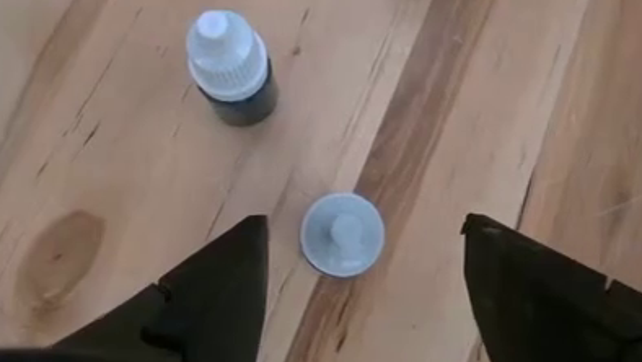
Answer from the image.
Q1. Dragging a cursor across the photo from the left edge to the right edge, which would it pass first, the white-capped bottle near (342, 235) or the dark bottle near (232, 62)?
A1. the dark bottle

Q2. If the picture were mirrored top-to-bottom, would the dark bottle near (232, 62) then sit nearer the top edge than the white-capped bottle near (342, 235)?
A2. no

